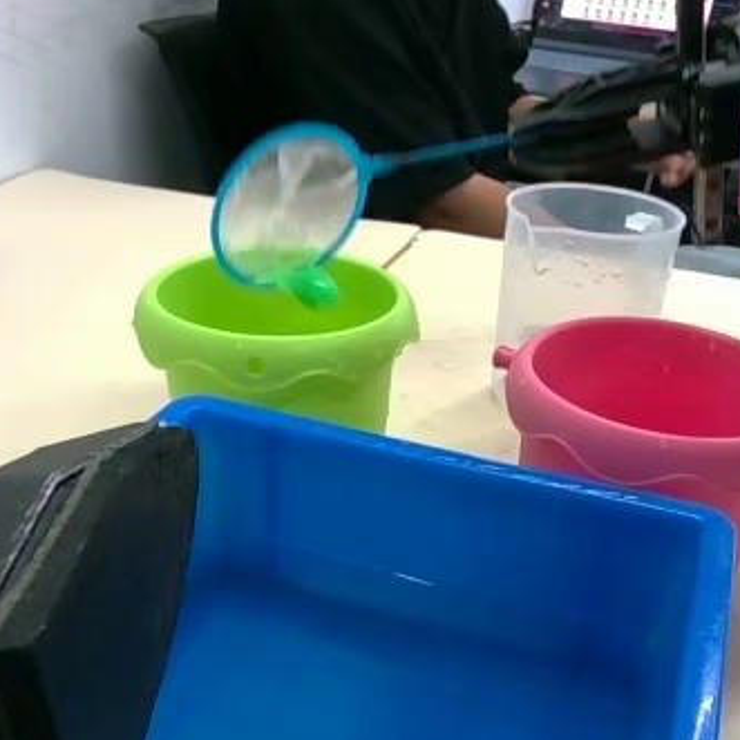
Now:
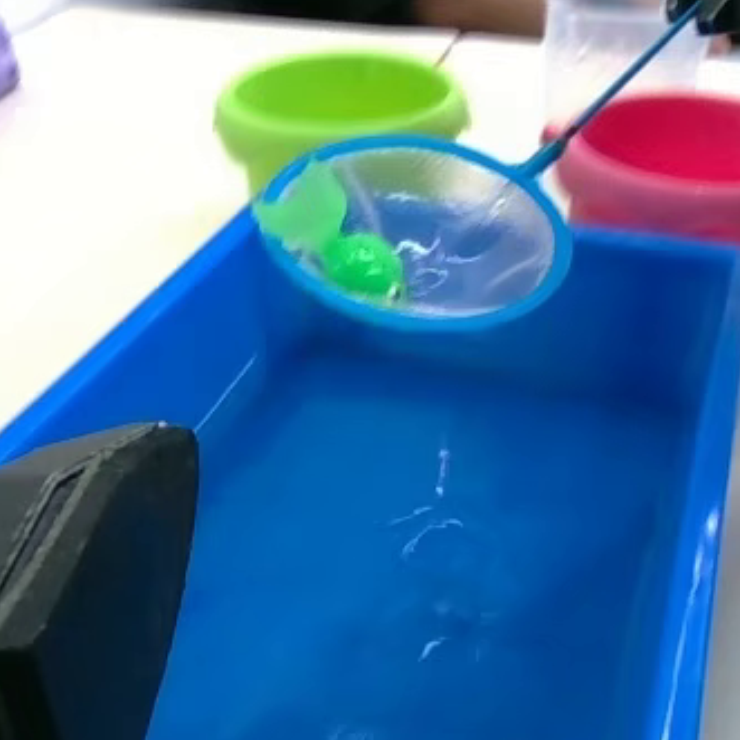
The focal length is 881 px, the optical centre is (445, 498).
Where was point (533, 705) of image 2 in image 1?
out of view
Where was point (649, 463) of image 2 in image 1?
out of view
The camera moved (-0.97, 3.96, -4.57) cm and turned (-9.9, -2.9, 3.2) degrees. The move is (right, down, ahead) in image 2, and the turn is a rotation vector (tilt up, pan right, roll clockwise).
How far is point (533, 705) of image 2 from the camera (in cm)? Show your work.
In image 1: out of view, so can't triangulate
Depth ≈ 24.0 cm
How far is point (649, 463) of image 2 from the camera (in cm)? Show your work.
In image 1: out of view, so can't triangulate
Depth ≈ 31.2 cm
